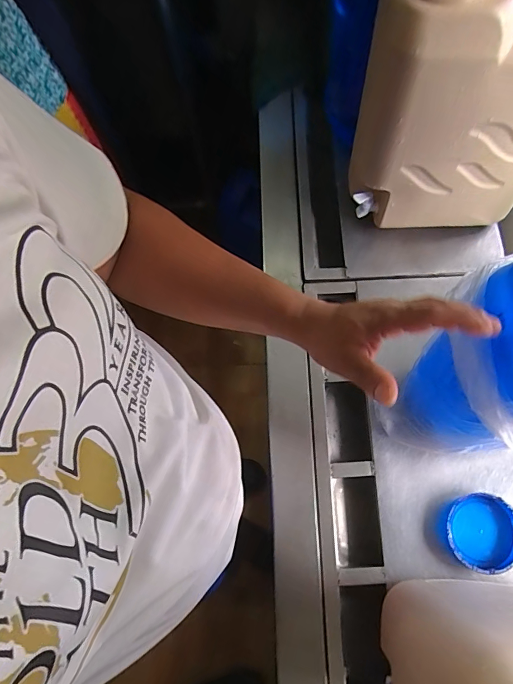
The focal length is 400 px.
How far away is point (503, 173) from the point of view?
694mm

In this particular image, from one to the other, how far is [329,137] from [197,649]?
151.2cm

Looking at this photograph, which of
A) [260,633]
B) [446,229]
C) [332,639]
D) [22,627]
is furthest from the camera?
[260,633]

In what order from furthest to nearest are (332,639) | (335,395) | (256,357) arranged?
(256,357)
(335,395)
(332,639)

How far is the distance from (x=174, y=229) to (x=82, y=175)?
0.296ft

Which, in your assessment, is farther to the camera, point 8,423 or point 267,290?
point 267,290

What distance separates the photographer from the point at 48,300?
9.16 inches

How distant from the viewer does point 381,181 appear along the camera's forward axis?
0.74m

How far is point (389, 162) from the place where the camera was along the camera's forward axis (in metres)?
0.69

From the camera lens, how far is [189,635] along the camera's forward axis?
119.2cm

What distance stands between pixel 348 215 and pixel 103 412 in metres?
0.77

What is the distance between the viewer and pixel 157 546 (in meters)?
0.28

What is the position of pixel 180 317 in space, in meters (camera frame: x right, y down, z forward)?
(-0.074, -0.020, 0.431)

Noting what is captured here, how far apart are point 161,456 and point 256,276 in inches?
7.29

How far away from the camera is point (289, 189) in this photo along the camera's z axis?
3.102 feet

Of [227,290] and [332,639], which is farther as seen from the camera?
[332,639]

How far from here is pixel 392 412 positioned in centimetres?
63.8

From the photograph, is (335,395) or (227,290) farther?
(335,395)

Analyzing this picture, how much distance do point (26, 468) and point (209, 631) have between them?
4.260 ft

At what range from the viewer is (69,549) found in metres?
0.21

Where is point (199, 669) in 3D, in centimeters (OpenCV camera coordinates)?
(-16.7, 101.0, 114.0)

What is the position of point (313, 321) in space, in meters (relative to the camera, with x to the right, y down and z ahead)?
(0.054, -0.014, 0.351)

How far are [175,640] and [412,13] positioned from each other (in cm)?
157.2
